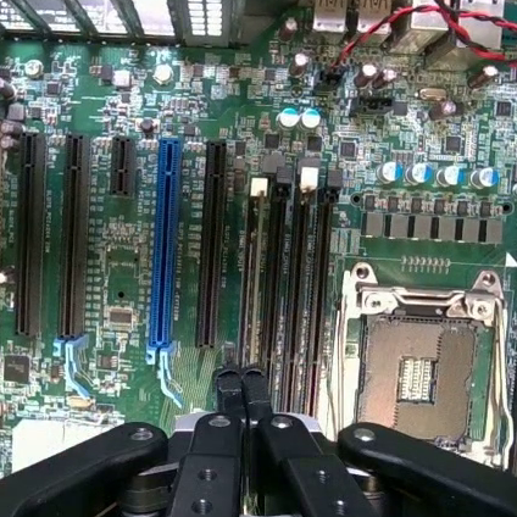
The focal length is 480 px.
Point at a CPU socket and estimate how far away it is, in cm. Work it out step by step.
Pixel: (422, 365)
Edges: (335, 337), (505, 370)
Apparent span = sqrt((505 - 335)**2 + (370 - 337)**2) = 173 px
Actual span ~ 7.9 cm
Distance from the camera = focal length * actual span / apparent span = 480 * 7.9 / 173 = 21.9 cm
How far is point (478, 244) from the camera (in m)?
0.211
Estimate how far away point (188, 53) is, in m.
0.212
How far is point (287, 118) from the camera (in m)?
0.203
